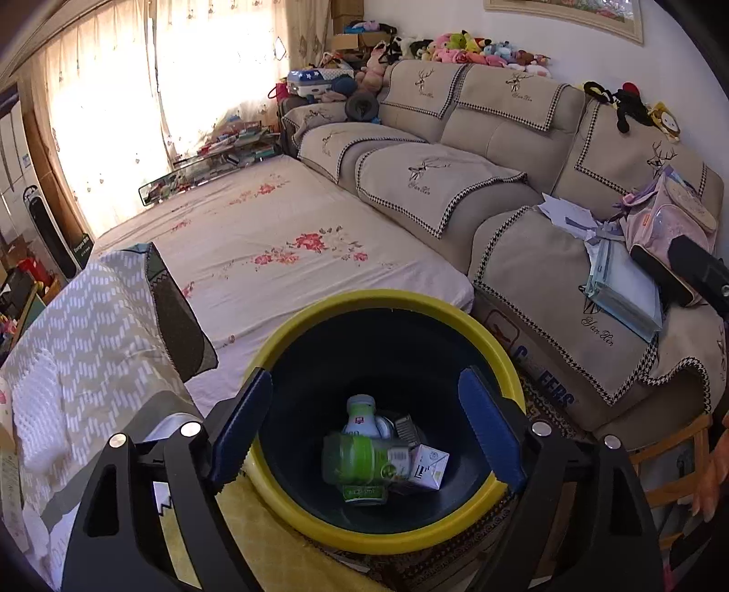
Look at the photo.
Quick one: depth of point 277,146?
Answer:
6.6 feet
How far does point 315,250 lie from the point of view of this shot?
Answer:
3.6 feet
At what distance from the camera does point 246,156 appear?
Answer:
6.3 feet
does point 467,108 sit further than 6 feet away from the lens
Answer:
No
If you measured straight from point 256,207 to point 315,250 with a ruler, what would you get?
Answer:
2.0 feet
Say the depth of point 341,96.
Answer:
5.4 feet
